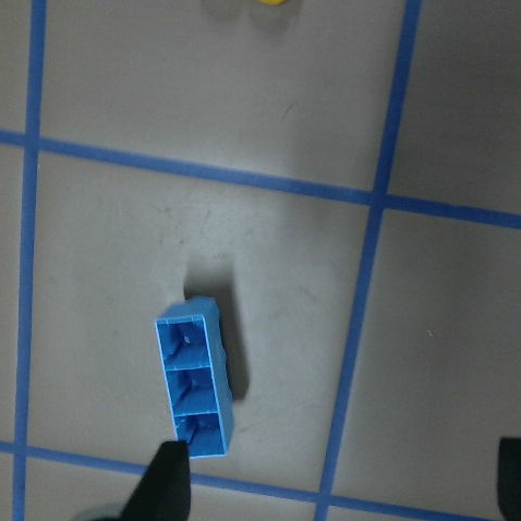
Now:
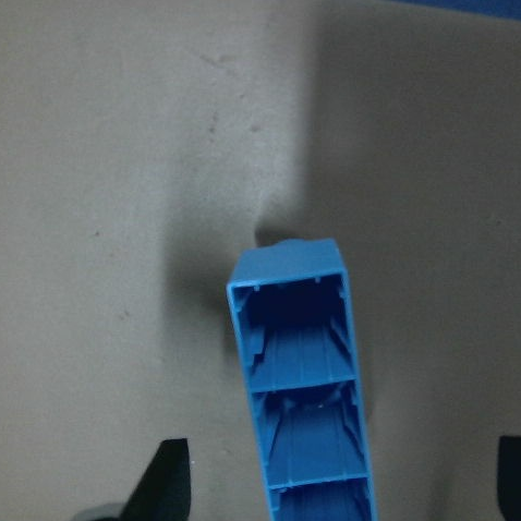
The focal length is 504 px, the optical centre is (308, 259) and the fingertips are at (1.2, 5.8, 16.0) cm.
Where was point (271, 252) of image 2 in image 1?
[185, 304]
